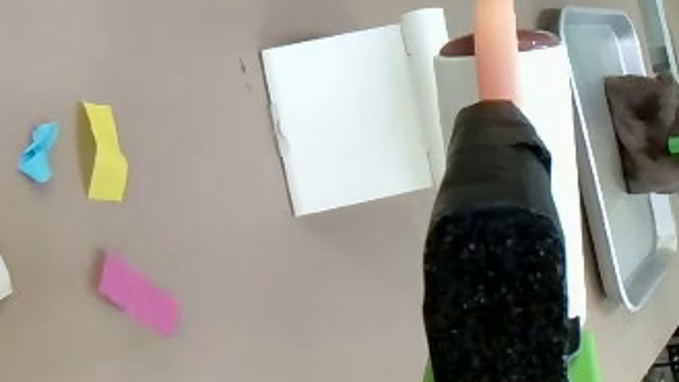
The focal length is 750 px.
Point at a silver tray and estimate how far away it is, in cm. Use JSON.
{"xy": [640, 226], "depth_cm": 97.6}
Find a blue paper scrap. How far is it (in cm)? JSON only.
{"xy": [34, 164], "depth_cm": 30.0}
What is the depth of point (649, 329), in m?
0.943
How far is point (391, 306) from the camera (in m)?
0.505
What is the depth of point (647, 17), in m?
2.034
